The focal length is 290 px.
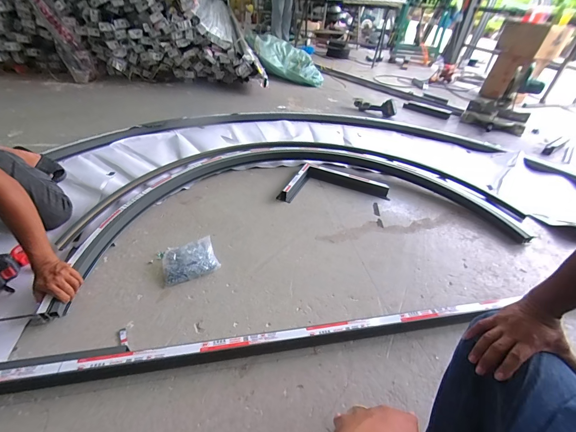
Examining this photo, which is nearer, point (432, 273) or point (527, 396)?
point (527, 396)

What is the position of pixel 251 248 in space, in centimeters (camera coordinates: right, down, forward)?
(-14.3, 12.8, 111.6)

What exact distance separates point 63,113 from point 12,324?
5.911 feet

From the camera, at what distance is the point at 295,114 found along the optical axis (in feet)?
7.31

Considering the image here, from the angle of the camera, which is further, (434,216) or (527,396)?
(434,216)

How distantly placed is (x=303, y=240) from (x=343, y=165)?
69.2cm

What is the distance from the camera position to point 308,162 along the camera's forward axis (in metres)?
1.63

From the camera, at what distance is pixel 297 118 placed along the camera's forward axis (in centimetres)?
220.3

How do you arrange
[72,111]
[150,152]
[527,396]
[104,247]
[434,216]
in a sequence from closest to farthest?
[527,396] → [104,247] → [434,216] → [150,152] → [72,111]

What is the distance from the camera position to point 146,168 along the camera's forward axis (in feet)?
4.88

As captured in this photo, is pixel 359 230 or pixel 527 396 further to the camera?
pixel 359 230

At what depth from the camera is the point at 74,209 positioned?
1.16 metres

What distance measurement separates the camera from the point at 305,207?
1347mm

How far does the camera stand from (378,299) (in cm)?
97.1

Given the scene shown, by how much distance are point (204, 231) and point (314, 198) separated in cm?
55.0

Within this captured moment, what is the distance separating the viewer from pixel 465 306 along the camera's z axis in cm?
90.7

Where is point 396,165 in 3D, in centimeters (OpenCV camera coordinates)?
(61.7, -28.6, 163.2)

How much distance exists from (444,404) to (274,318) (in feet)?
1.58

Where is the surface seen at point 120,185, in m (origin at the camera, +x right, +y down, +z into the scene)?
(-0.791, -0.143, 1.357)

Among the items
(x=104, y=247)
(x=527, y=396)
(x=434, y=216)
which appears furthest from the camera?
(x=434, y=216)

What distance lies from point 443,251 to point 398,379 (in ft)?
2.02

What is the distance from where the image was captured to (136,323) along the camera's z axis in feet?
2.74

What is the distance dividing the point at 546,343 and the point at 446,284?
1.853 ft
